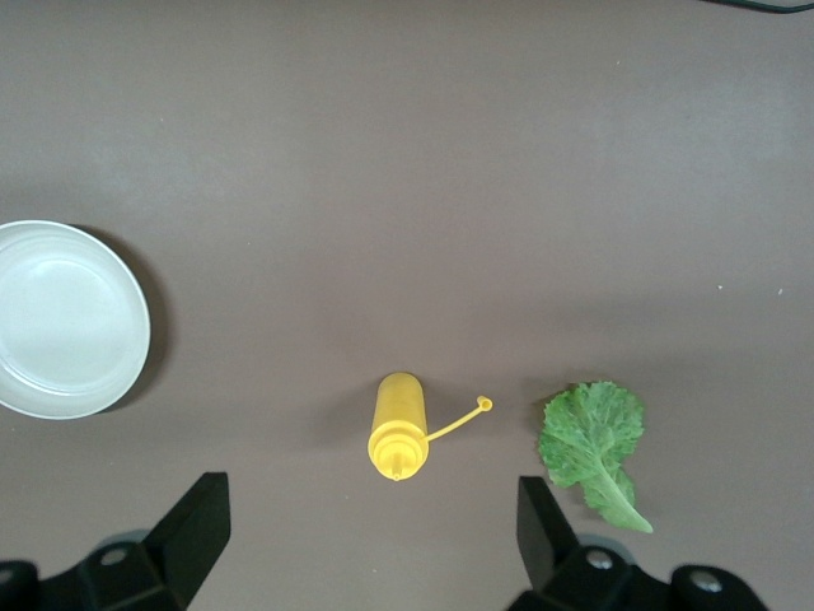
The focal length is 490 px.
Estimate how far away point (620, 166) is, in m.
0.48
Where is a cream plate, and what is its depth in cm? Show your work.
Position in the image: (74, 317)
Edges: (75, 229), (75, 418)
Size in pixels = 418 − 229 = 189 px
Physical size ≈ 19.1 cm
Depth = focal length × physical size / size in pixels = 490 × 19.1 / 189 = 49.5 cm
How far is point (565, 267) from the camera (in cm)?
50.1
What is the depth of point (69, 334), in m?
0.50
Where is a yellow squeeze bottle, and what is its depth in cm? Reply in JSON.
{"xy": [400, 439], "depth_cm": 37.5}
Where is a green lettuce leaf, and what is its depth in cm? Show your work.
Position in the image: (592, 429)
Edges: (588, 384), (597, 510)
Size in pixels = √((597 − 588)² + (510 − 384)²) = 126 px
Physical size ≈ 13.9 cm
Depth = focal length × physical size / size in pixels = 490 × 13.9 / 126 = 54.1 cm
